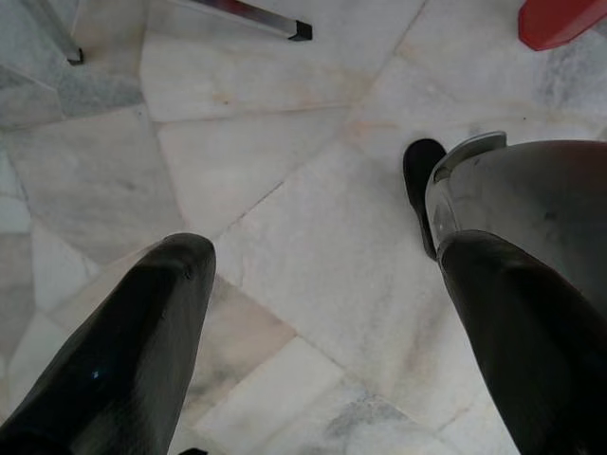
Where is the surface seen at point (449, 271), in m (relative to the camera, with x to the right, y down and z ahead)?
(0.036, 0.011, 0.099)

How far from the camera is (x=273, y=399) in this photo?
0.698 meters

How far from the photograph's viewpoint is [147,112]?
2.122 feet

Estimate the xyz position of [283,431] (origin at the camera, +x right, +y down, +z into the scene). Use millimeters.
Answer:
(-44, 376, 706)

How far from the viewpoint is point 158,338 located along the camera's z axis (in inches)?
2.49

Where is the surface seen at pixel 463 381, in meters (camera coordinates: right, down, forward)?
(0.259, 0.255, 0.635)

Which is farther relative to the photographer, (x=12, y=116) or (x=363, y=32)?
(x=12, y=116)

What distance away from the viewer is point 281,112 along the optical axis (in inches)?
24.05

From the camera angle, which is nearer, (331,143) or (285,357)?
(331,143)

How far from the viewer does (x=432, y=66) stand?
0.570 m

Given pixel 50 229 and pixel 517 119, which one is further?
pixel 50 229

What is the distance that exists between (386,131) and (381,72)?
0.088m

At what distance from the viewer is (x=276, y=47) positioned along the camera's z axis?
59.5 centimetres

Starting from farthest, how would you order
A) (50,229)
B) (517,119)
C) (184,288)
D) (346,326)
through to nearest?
(50,229), (346,326), (517,119), (184,288)

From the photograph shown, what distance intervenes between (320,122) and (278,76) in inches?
3.85

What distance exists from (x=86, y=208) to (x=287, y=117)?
0.409 meters

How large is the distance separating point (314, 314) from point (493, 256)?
1.950 ft

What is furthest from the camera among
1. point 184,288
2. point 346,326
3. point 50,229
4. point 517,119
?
point 50,229

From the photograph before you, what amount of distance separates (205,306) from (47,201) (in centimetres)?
77.3

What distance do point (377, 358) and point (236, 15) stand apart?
0.559m

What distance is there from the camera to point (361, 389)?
666 millimetres

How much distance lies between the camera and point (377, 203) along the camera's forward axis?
2.009 feet

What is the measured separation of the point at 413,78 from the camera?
1.888 feet
